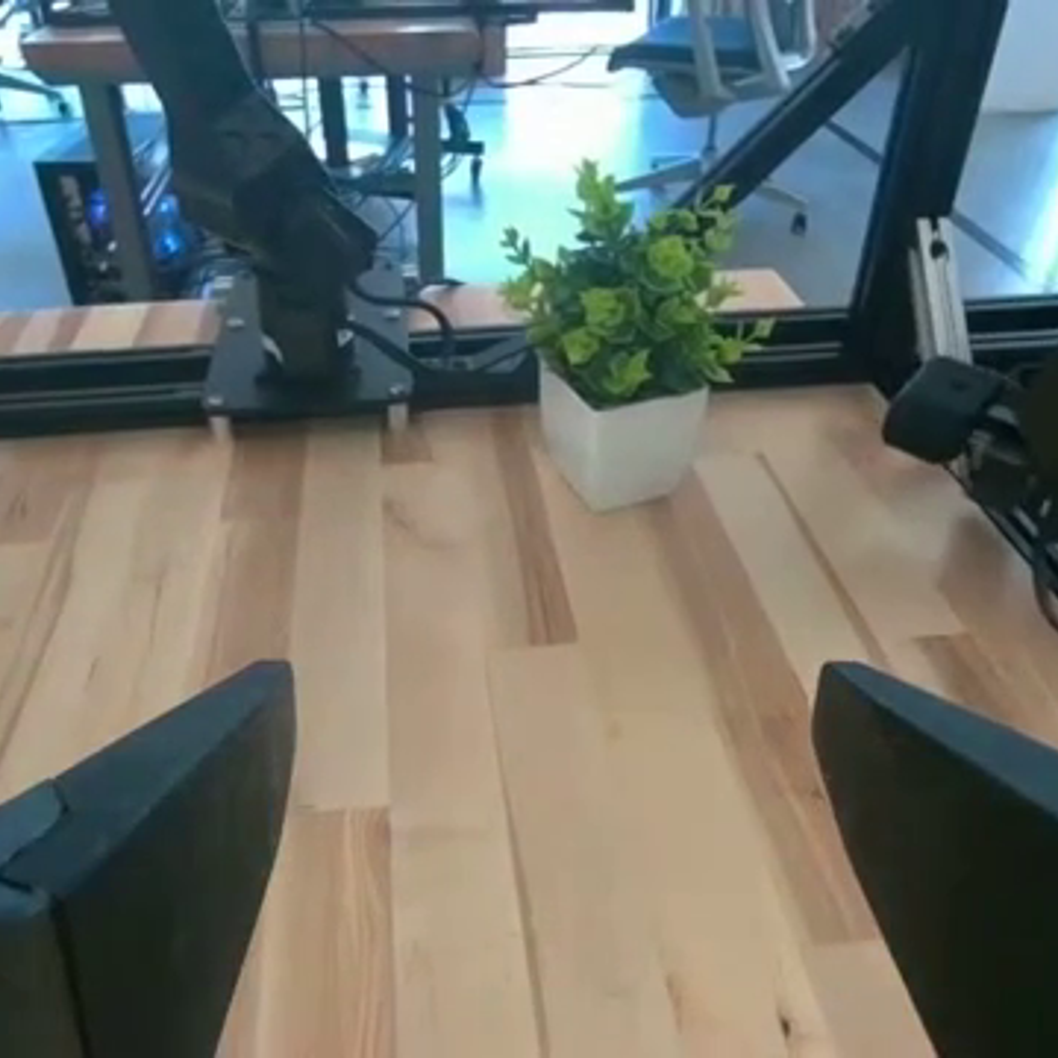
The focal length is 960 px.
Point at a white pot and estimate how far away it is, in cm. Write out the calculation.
Location: (627, 445)
Edges: (544, 434), (695, 456)
Span in the image = sqrt((695 - 544)**2 + (456 - 434)**2) = 153 px
Real span ~ 8.0 cm
Depth = focal length * real span / span in the image = 960 * 8.0 / 153 = 50.2 cm
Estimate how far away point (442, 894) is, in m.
0.331
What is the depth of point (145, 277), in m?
1.898
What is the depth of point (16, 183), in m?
3.326
